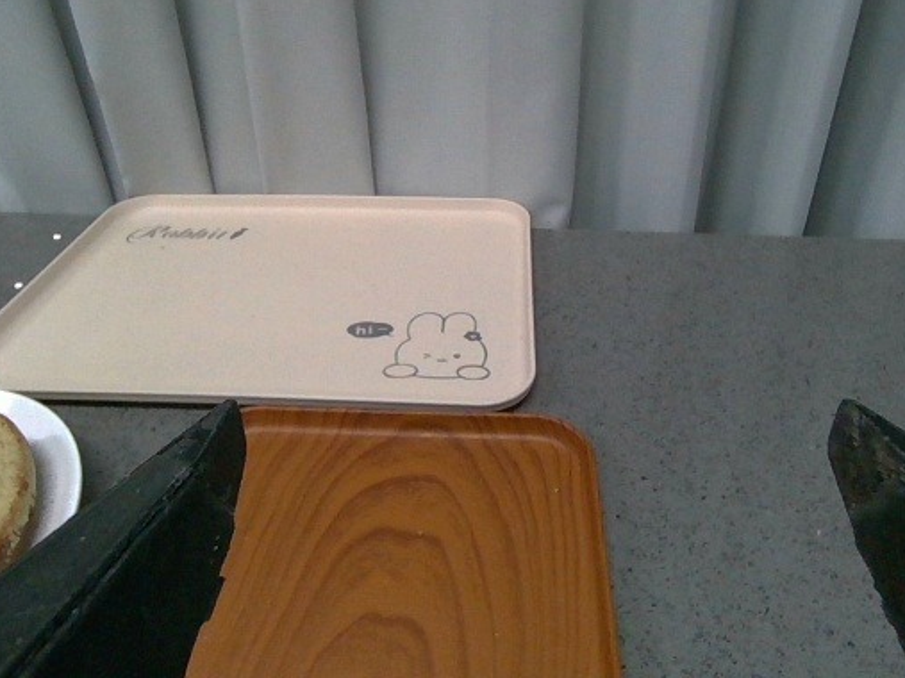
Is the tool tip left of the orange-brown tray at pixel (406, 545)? no
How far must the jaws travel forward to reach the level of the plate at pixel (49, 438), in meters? 0.201 meters ahead.
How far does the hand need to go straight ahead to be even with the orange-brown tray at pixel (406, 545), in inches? Roughly 6.2 inches.
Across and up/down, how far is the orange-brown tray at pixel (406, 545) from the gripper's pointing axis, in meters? Move the gripper 0.038 meters to the left and 0.230 meters down.
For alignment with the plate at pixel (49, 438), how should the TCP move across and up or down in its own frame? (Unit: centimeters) Aligning the claw with the plate at pixel (49, 438) in the gripper frame takes 23.0 centimeters to the left and 20.2 centimeters down.
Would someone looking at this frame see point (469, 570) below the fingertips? Yes.
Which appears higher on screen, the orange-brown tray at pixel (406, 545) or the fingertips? In the photo, the fingertips appear higher than the orange-brown tray at pixel (406, 545).
